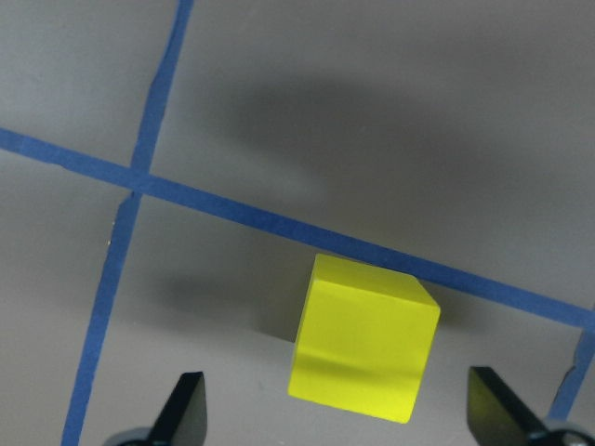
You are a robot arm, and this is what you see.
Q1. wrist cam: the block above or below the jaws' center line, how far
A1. Up 1.7 centimeters

